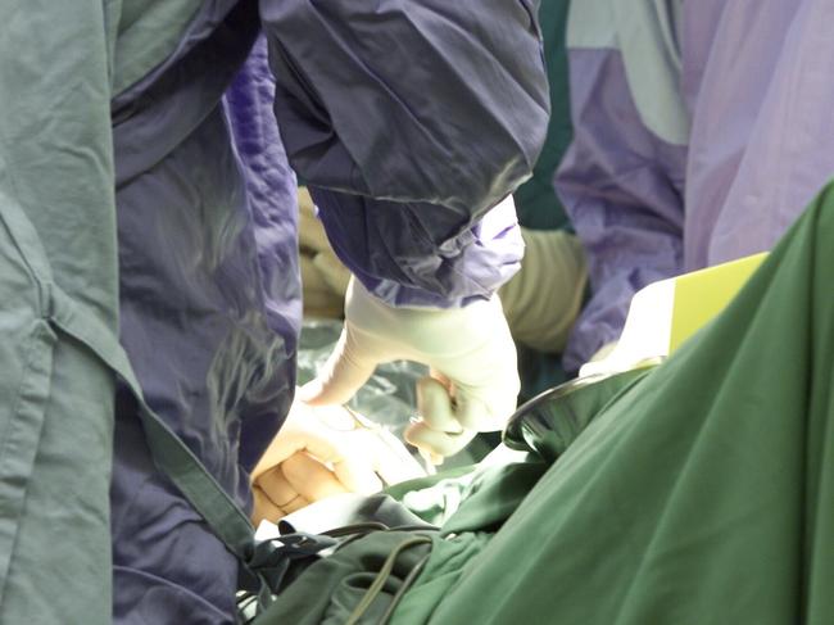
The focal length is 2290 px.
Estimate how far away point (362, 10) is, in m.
1.001
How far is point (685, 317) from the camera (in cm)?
101.3
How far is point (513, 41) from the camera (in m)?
1.028
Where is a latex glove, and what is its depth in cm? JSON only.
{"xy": [436, 345], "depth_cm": 127.7}
